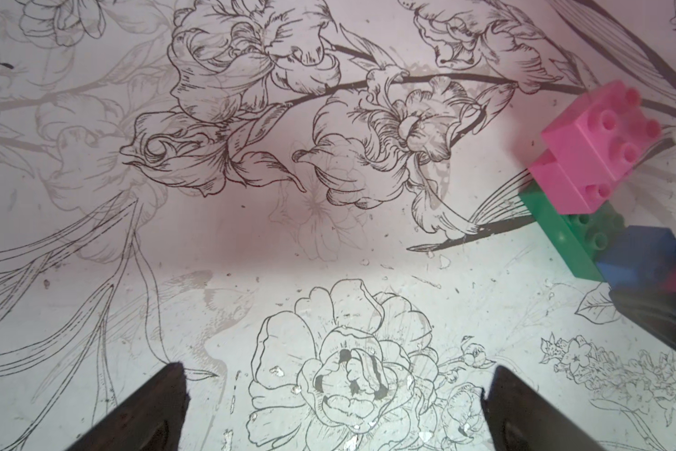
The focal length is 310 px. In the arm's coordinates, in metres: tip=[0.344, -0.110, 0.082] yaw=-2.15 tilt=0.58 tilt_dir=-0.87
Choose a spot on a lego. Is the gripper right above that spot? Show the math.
Lego: at (659, 255)
Going straight down, the gripper lands at: (314, 321)
Error right in the image ≈ 0.172 m
Error up in the image ≈ 0.033 m
Image right, in the arm's axes = (cos(yaw), sin(yaw)) = (cos(-2.15), sin(-2.15)) = (-0.547, -0.837)
Image up, in the arm's axes = (-sin(yaw), cos(yaw)) = (0.837, -0.547)
Move = error right · image right + error up · image up = 0.172 · (-0.547, -0.837) + 0.033 · (0.837, -0.547) = (-0.066, -0.162) m
Goal = tip + move = (0.344, -0.110) + (-0.066, -0.162) = (0.278, -0.272) m
Distance to move = √((-0.066)² + (-0.162)²) = 0.175 m
Lined up (within 0.02 m)? 0.175 ≥ 0.02, so no
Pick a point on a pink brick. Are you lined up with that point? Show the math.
Pink brick: at (571, 198)
Going straight down, the gripper lands at: (314, 321)
Error right in the image ≈ 0.121 m
Error up in the image ≈ 0.059 m
Image right, in the arm's axes = (cos(yaw), sin(yaw)) = (cos(-2.15), sin(-2.15)) = (-0.547, -0.837)
Image up, in the arm's axes = (-sin(yaw), cos(yaw)) = (0.837, -0.547)
Move = error right · image right + error up · image up = 0.121 · (-0.547, -0.837) + 0.059 · (0.837, -0.547) = (-0.017, -0.134) m
Goal = tip + move = (0.344, -0.110) + (-0.017, -0.134) = (0.327, -0.244) m
Distance to move = √((-0.017)² + (-0.134)²) = 0.135 m
Lined up (within 0.02 m)? 0.135 ≥ 0.02, so no
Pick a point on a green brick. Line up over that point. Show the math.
Green brick: at (580, 234)
Going straight down, the gripper lands at: (314, 321)
Error right in the image ≈ 0.145 m
Error up in the image ≈ 0.043 m
Image right, in the arm's axes = (cos(yaw), sin(yaw)) = (cos(-2.15), sin(-2.15)) = (-0.547, -0.837)
Image up, in the arm's axes = (-sin(yaw), cos(yaw)) = (0.837, -0.547)
Move = error right · image right + error up · image up = 0.145 · (-0.547, -0.837) + 0.043 · (0.837, -0.547) = (-0.043, -0.145) m
Goal = tip + move = (0.344, -0.110) + (-0.043, -0.145) = (0.301, -0.255) m
Distance to move = √((-0.043)² + (-0.145)²) = 0.151 m
Lined up to begin with (within 0.02 m)? 0.151 ≥ 0.02, so no
